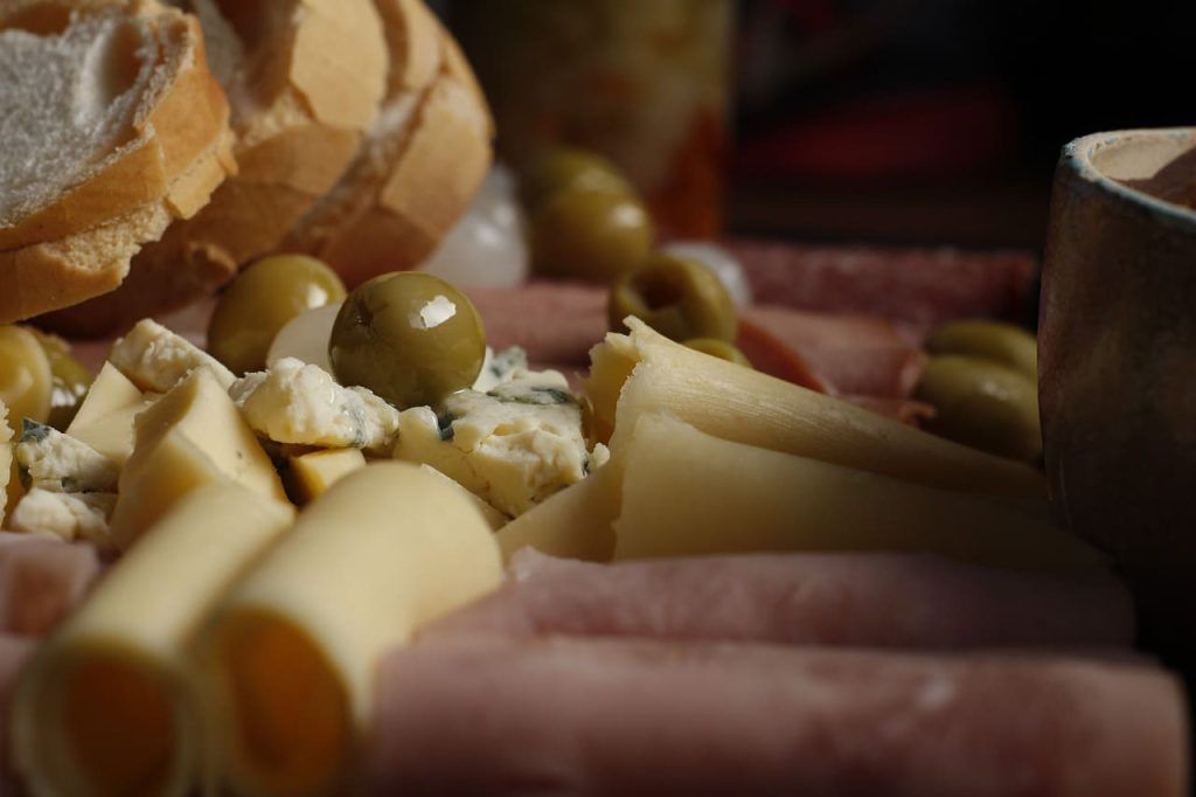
* **the pink cured meat at (806,602) vs the blue cheese wedge at (503,441) nearer camera:** the pink cured meat
* **farther item, the yellow cheese slice at (808,507) vs pixel (99,18):** pixel (99,18)
* **closer one (the green olive at (408,339), pixel (233,541)):** pixel (233,541)
* **distance from camera to pixel (335,602):** 22.6cm
